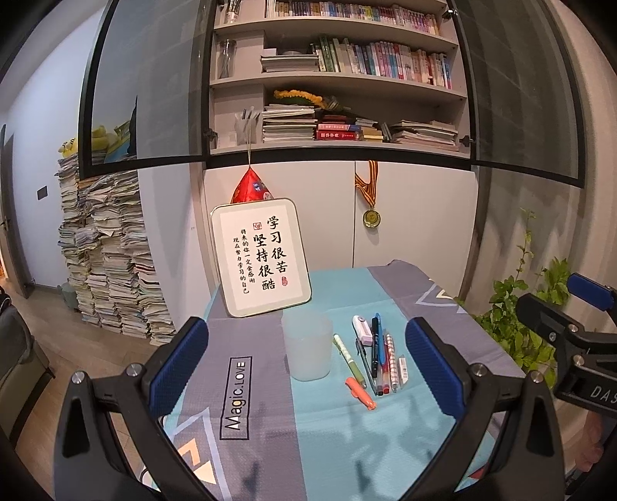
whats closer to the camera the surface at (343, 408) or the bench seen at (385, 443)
The bench seen at (385, 443) is in front.
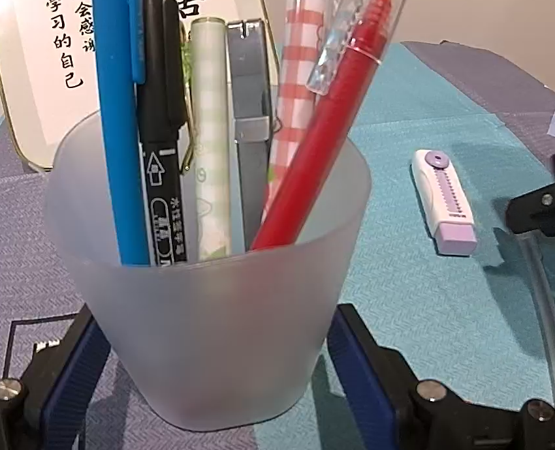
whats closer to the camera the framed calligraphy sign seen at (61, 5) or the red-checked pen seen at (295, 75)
The red-checked pen is in front.
